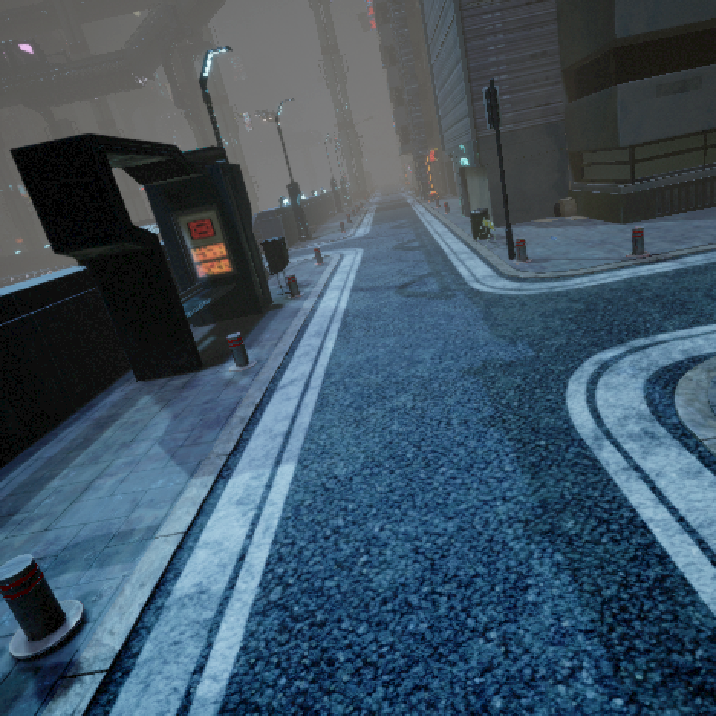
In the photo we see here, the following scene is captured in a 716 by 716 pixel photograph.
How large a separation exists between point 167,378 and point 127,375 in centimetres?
123

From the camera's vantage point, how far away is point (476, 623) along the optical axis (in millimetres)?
2899

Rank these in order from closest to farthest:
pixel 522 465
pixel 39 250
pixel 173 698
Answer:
pixel 173 698, pixel 522 465, pixel 39 250

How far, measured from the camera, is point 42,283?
27.1 ft

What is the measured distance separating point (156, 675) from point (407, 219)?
2582 centimetres

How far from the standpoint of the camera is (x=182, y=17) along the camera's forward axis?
47.1 m

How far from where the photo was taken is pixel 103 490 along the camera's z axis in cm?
556

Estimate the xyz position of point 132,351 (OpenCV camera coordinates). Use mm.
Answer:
(-3774, -128, 8664)

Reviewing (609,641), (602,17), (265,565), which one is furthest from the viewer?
(602,17)

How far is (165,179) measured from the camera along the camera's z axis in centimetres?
1012

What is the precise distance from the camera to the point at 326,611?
10.8 ft

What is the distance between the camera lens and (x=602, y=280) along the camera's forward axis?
8.60 meters

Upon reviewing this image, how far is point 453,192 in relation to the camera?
3645 centimetres

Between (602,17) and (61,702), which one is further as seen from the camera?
(602,17)

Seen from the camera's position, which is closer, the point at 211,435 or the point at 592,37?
the point at 211,435

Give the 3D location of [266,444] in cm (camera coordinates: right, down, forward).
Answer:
(-100, 97, 566)

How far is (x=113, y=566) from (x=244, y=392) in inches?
132

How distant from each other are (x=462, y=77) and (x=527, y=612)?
1646cm

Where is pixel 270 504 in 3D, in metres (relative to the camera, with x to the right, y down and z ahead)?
(-0.77, 1.32, 4.56)

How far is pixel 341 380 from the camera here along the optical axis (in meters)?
6.95

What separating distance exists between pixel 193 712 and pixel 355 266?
13699 mm

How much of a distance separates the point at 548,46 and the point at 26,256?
235 feet

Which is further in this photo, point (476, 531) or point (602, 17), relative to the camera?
point (602, 17)
